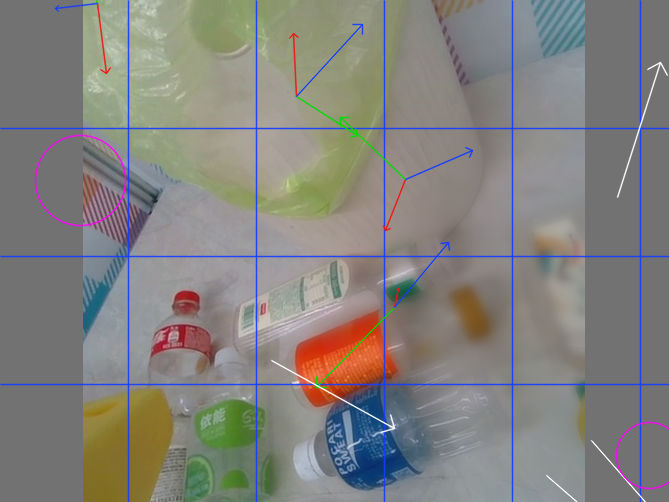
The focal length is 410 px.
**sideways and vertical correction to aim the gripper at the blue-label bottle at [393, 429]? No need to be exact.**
Right 1 cm, down 14 cm.

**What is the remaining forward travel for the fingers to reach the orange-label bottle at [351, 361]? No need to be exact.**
17 cm.

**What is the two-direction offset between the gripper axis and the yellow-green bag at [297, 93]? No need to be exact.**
Left 4 cm, up 5 cm.

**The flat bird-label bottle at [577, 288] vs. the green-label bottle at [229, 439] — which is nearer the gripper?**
The flat bird-label bottle.

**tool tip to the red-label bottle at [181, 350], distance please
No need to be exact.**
40 cm.

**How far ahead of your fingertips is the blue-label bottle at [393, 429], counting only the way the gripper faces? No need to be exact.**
12 cm.

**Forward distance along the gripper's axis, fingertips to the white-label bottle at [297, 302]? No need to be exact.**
23 cm.

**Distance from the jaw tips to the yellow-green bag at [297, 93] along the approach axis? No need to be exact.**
18 cm.

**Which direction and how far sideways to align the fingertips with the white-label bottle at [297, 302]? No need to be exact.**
Left 6 cm.

